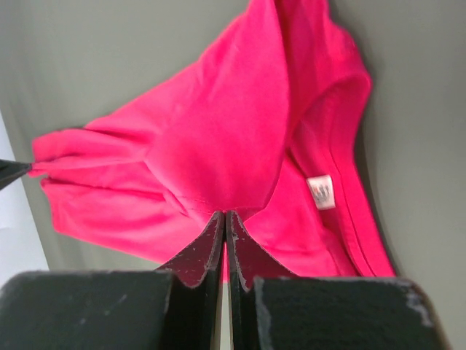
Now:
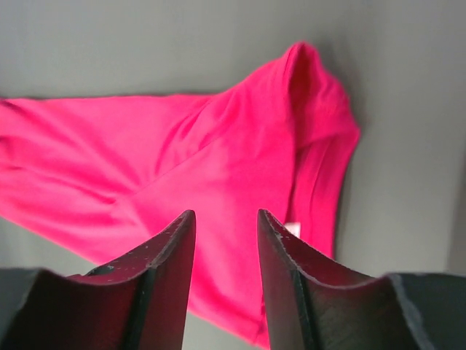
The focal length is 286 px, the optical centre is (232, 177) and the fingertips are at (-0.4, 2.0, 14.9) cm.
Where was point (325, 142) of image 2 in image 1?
[337, 90]
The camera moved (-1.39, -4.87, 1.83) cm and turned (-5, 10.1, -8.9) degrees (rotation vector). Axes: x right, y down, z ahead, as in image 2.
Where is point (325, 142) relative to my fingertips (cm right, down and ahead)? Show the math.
Match in image 1: (337, 90)
Lens distortion: small
Without the rotation = (337, 90) rotated by (5, -10.1, 8.9) degrees = (299, 81)
Shift in y = 81 − 142 = -61 px
Pixels from centre = 81 − 177 = -96 px
Depth = (focal length × move down − pixels from centre × move ahead) ÷ shift = (286 × (-4.87) − (-96) × 1.83) ÷ (-61) = (-1392.82 − (-175.68)) ÷ (-61) = -1217.14 ÷ (-61) = 20.0 cm
Right of the camera = (x − centre x) × depth ÷ focal length = (325 − 232) × 20.0 ÷ 286 = 6.5 cm
Down from the camera = (y − centre y) × depth ÷ focal length = (142 − 177) × 20.0 ÷ 286 = -2.4 cm
From the fingertips = (right, down, depth) − fingertips = (6.5, -2.4, 20.0) − (-0.4, 2.0, 14.9) = (6.9, -4.4, 5.1) cm
Between the fingers? no
